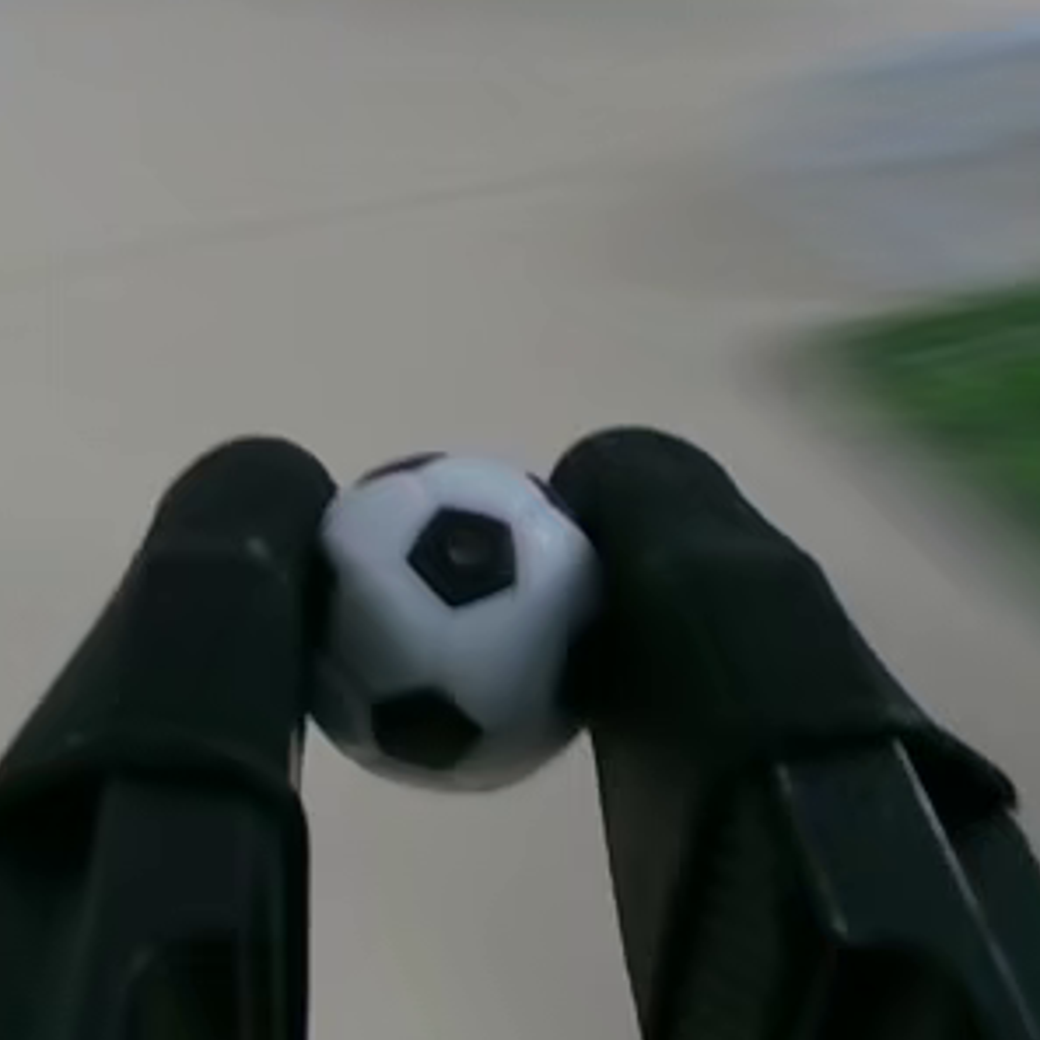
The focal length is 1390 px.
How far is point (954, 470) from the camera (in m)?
0.231
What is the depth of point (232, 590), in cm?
7.3
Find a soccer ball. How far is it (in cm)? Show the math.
Location: (463, 565)
Opposite edges: (447, 785), (466, 457)
Size in pixels = √((466 − 447)² + (785 − 457)²) = 329 px
Real size ≈ 2.0 cm
Distance from the camera = focal length × real size ÷ size in pixels = 1390 × 2.0 ÷ 329 = 8.4 cm
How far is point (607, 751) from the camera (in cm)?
8.2
